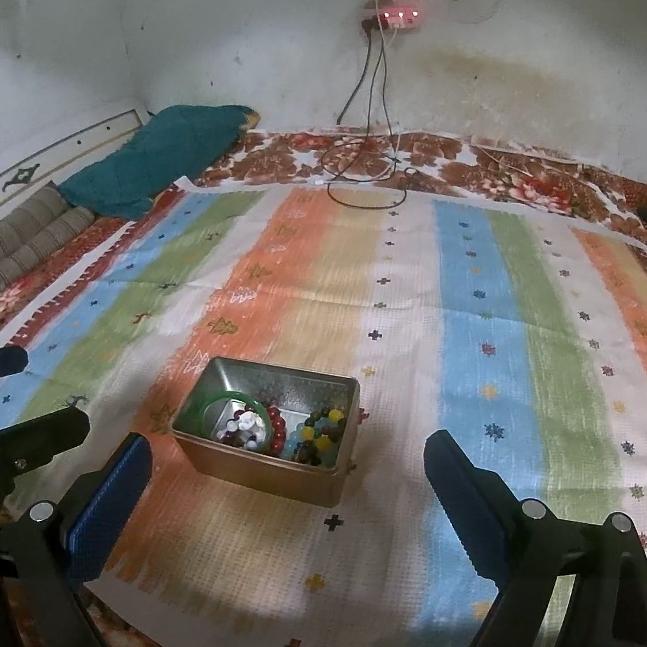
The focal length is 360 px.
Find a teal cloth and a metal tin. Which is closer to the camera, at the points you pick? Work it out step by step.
Teal cloth: at (181, 141), depth ≈ 88.1 cm
Metal tin: at (296, 391), depth ≈ 32.7 cm
Depths: 32.7 < 88.1
Answer: metal tin
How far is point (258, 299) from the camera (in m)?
0.485
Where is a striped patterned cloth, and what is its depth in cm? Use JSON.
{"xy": [529, 333], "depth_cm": 38.5}
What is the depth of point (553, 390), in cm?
32.2
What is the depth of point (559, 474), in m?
0.251
